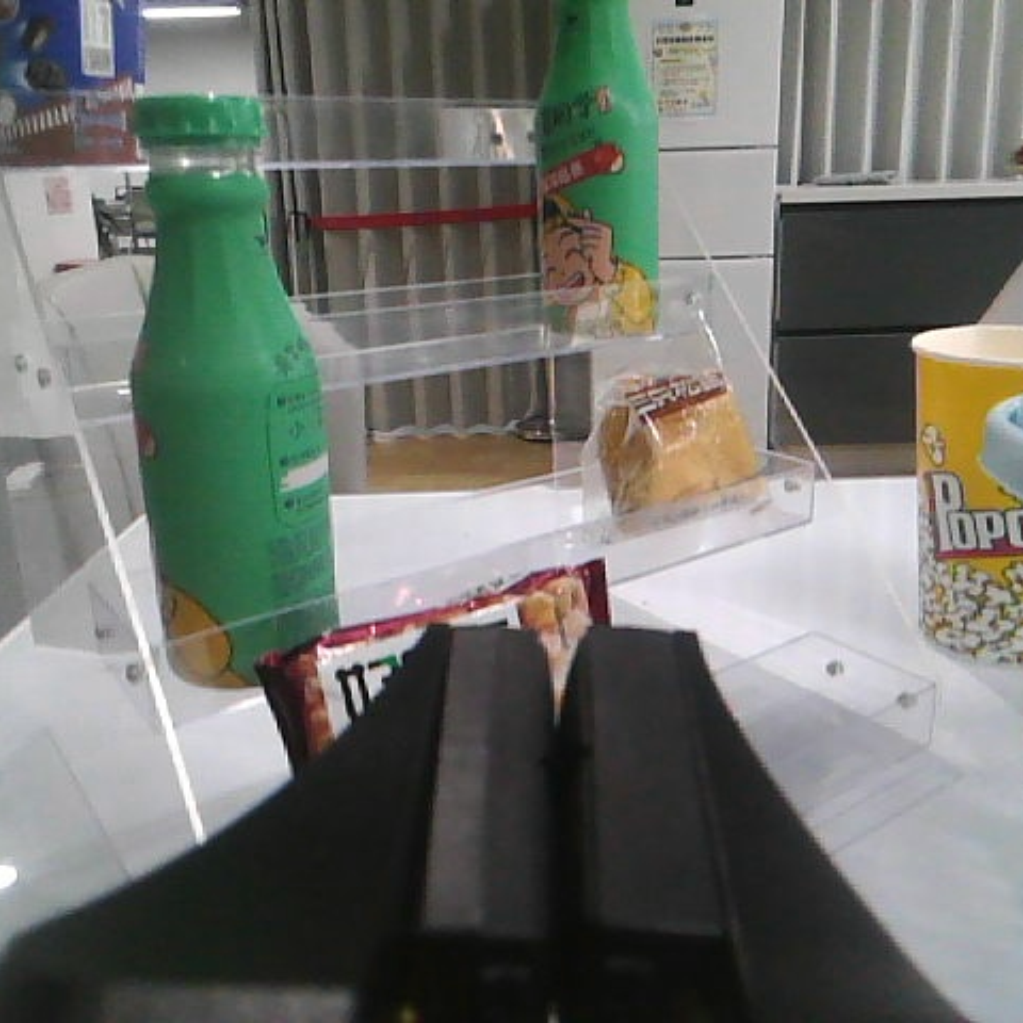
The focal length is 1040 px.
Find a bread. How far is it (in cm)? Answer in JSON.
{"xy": [672, 431], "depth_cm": 50.7}
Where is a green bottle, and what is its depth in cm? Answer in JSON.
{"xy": [226, 374], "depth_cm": 35.6}
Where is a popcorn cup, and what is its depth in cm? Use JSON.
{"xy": [975, 367], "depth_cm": 55.3}
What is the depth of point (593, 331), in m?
0.547
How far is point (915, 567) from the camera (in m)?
0.744
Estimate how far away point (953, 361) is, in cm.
56.2
